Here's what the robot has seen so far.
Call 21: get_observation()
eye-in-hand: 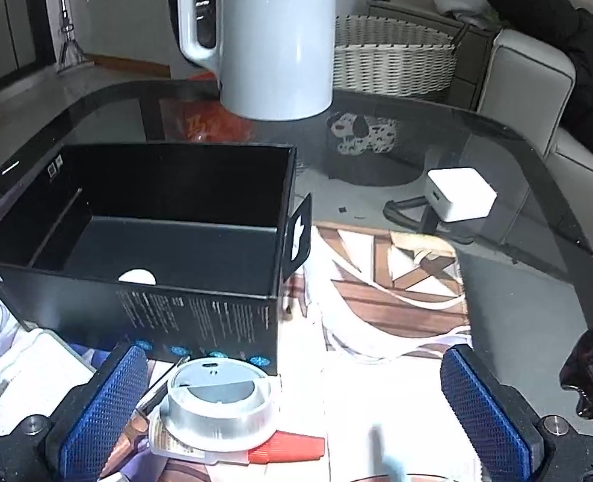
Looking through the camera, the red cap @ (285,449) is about 15.2cm away.
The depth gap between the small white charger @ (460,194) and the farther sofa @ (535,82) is 28.6cm.
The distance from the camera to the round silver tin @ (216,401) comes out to 14.5cm.
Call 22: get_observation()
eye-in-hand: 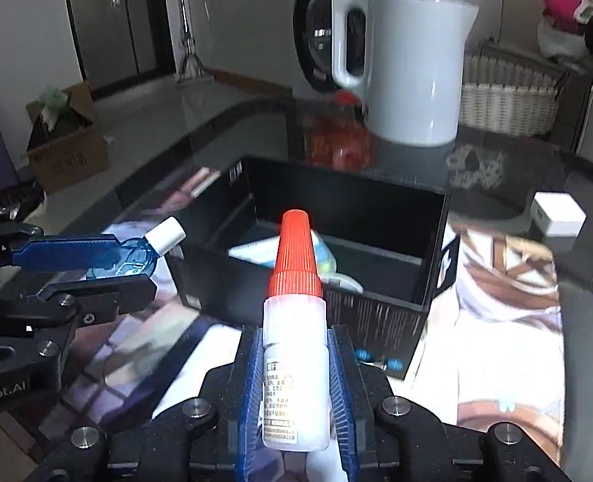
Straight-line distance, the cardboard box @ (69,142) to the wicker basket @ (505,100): 153.4cm.
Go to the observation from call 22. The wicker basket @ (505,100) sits 78.5cm from the camera.
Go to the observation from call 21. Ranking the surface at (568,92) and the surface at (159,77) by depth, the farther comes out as the surface at (159,77).
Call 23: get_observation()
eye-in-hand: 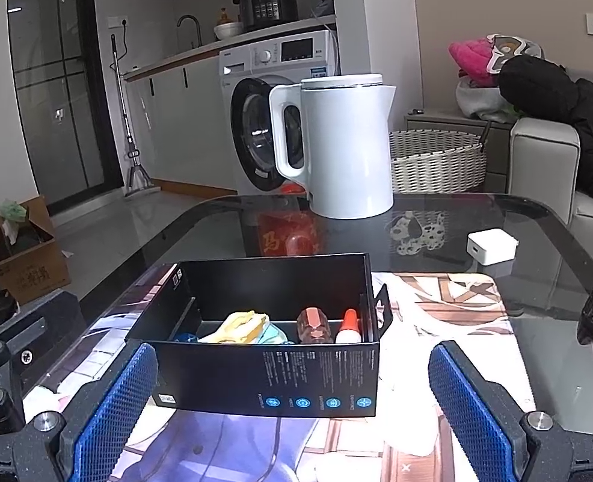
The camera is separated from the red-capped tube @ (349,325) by 31.4cm.
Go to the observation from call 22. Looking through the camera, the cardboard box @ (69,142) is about 126.2cm away.
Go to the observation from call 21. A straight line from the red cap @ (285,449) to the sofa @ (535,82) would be 76.9cm long.
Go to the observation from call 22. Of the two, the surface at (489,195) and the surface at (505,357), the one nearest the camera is the surface at (505,357).
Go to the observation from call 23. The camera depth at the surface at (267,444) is 22.9cm.
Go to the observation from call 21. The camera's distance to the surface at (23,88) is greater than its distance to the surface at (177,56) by 41.3cm.
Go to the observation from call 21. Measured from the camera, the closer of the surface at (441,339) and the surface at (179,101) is the surface at (441,339).
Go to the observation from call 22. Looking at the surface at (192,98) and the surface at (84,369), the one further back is the surface at (192,98).
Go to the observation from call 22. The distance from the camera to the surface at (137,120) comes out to 191.9cm.
